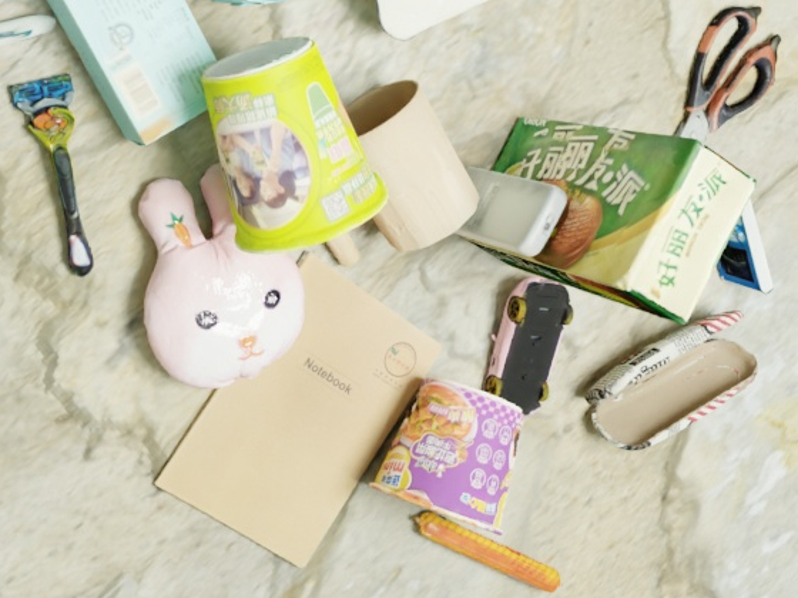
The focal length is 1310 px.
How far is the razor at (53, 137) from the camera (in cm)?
90.6
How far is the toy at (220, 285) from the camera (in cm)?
94.8
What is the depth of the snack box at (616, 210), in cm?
96.7
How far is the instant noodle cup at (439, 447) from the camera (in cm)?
102.2
